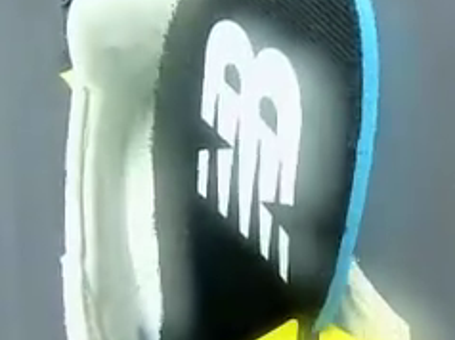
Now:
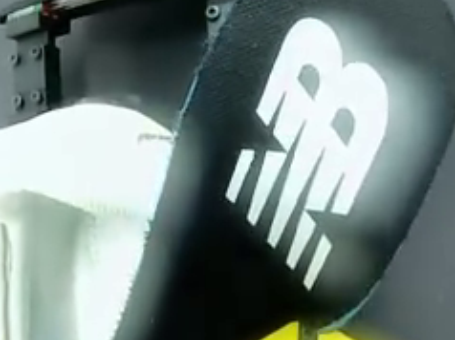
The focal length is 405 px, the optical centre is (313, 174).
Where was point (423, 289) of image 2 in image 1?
[440, 175]
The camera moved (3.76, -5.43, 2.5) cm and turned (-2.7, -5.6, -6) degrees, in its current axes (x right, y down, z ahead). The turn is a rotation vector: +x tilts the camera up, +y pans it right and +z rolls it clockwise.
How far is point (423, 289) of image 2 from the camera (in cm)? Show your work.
In image 1: (440, 175)
Lens distortion: too large to triangulate
Depth by eye ~ 17.7 cm
